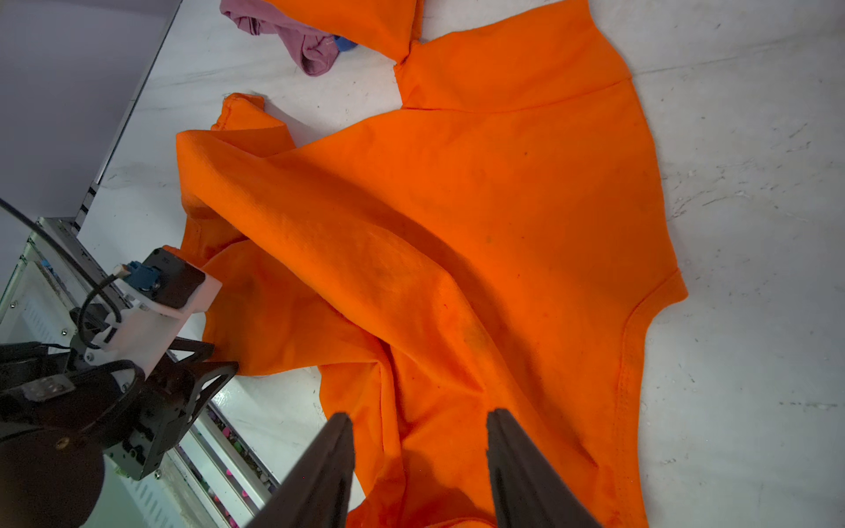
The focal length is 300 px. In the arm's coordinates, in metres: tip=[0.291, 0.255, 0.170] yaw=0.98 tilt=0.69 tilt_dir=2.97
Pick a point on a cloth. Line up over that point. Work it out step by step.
Cloth: at (444, 254)
Spot straight below the gripper: (477, 360)
Gap right in the image ≈ -0.029 m
Gap up in the image ≈ 0.078 m
Image right, in the arm's axes = (cos(yaw), sin(yaw)) = (cos(0.98), sin(0.98)) = (0.557, 0.830)
Image up, in the arm's axes = (-sin(yaw), cos(yaw)) = (-0.830, 0.557)
Move = gap right × image right + gap up × image up = -0.029 × (0.557, 0.830) + 0.078 × (-0.830, 0.557) = (-0.081, 0.019) m
New position = tip + move = (0.291, 0.255) + (-0.081, 0.019) = (0.210, 0.274) m
Length of the move = √((-0.081)² + 0.019²) = 0.083 m
Already lined up (within 0.02 m)? 0.083 ≥ 0.02, so no
